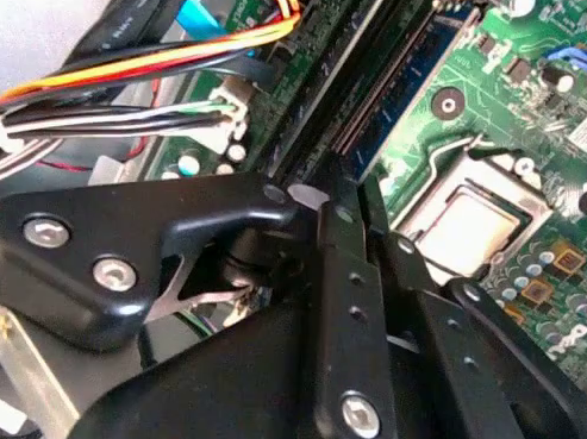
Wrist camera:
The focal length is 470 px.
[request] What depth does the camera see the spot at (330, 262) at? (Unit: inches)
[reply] About 3.8 in.
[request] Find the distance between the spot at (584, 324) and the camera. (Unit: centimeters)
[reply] About 21.3 cm.
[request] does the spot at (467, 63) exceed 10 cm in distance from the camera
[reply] Yes.
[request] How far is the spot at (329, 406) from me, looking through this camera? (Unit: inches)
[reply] About 2.5 in.
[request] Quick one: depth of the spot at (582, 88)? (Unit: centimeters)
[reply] About 16.1 cm.
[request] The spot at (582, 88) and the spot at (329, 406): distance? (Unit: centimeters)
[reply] About 15.4 cm.
